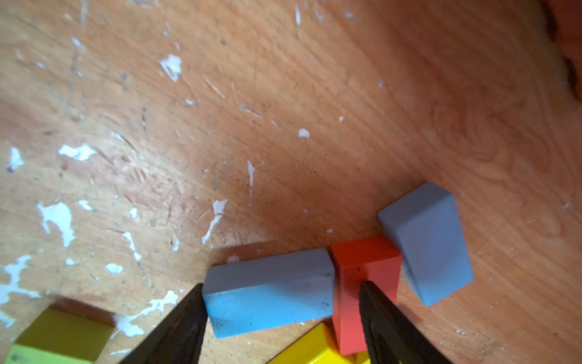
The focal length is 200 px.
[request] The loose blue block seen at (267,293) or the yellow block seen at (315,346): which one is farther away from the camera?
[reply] the yellow block
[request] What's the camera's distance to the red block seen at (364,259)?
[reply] ~9.2 cm
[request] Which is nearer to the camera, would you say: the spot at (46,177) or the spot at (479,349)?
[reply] the spot at (46,177)
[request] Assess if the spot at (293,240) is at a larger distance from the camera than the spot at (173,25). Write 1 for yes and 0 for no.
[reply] 1
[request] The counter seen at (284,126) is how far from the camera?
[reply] ~8.0 cm
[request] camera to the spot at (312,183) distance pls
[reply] ~9.0 cm
